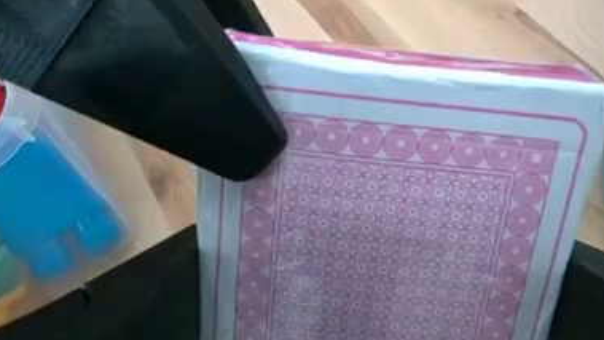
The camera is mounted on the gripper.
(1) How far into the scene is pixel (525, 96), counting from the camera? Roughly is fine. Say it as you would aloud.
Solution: three inches
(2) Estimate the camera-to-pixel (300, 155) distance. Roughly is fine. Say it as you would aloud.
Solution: three inches
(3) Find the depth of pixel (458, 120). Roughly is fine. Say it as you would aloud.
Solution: three inches
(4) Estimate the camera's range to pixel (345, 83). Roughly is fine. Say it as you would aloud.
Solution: three inches
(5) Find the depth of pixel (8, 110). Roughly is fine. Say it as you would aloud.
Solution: nine inches
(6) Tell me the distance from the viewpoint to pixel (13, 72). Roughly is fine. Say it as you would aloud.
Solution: three inches
